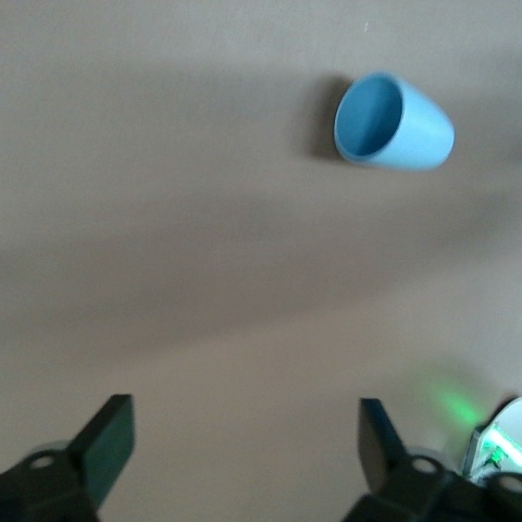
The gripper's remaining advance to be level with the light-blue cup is 196mm.
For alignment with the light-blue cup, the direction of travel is right.
